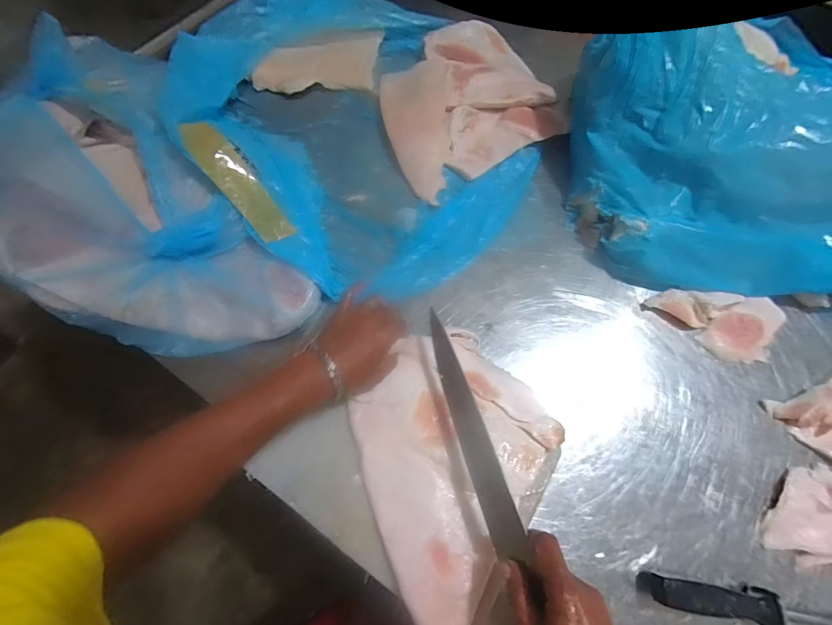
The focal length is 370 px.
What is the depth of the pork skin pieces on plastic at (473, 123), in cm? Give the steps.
Edges: (402, 172), (552, 87)
Physical size ≈ 31.0 cm
Apparent size = √((552 - 402)² + (172 - 87)²) = 172 px
Distance from the camera = focal length · physical size / apparent size = 370 · 31.0 / 172 = 66.7 cm
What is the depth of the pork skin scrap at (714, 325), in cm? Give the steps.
Edges: (643, 303), (784, 321)
Physical size ≈ 19.9 cm
Apparent size = √((784 - 643)² + (321 - 303)²) = 142 px
Distance from the camera = focal length · physical size / apparent size = 370 · 19.9 / 142 = 51.9 cm
